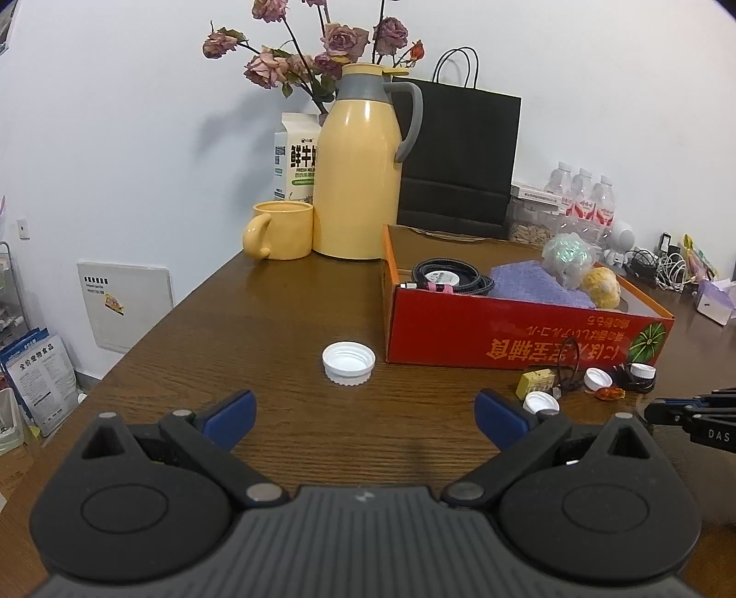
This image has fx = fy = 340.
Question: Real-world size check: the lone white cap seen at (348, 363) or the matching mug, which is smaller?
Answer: the lone white cap

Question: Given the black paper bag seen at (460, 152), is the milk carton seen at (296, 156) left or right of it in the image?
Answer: left

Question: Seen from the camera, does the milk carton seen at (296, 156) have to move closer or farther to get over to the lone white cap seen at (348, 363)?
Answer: closer

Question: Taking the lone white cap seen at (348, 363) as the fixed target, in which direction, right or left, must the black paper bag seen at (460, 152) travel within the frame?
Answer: left

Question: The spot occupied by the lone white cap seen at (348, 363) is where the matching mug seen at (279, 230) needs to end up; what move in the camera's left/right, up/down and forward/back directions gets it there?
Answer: right 113 mm, then down 156 mm, then back 226 mm

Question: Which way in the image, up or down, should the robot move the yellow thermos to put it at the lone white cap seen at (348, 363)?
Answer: down

